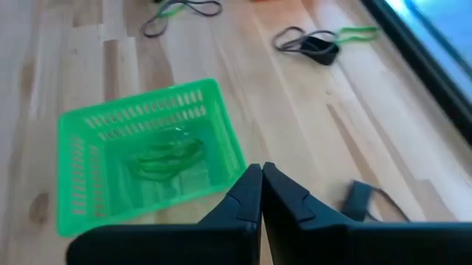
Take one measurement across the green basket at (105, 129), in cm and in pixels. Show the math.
Real size ~ 15.0 cm
Edge pixels: (58, 177), (231, 127)
Size in pixels = sqrt((231 - 58)**2 + (177 - 127)**2) = 180 px
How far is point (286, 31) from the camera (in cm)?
35.6
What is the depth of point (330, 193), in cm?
25.1
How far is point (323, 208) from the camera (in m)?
0.07
